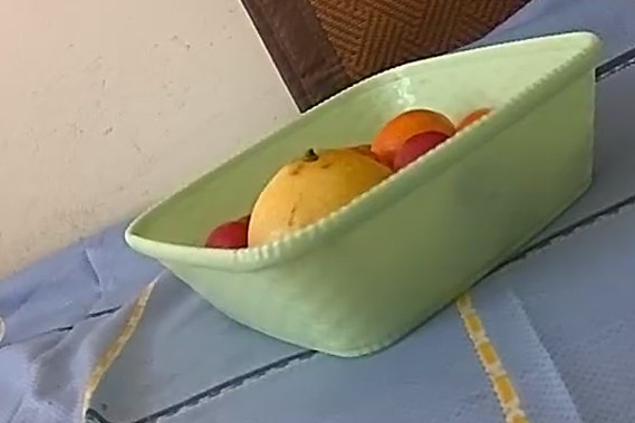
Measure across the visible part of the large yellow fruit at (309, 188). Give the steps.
Real size ≈ 4.9 cm
Opposite edges: (249, 225), (366, 153)
Size in pixels = √((366 - 249)² + (225 - 153)²) = 137 px
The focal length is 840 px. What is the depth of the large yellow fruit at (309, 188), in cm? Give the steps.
Depth = focal length × real size / size in pixels = 840 × 4.9 / 137 = 30.0 cm
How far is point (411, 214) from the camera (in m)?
0.258
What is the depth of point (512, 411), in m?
0.216
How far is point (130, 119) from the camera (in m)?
0.543
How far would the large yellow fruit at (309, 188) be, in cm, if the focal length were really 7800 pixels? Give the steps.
Depth = focal length × real size / size in pixels = 7800 × 4.9 / 137 = 279.0 cm
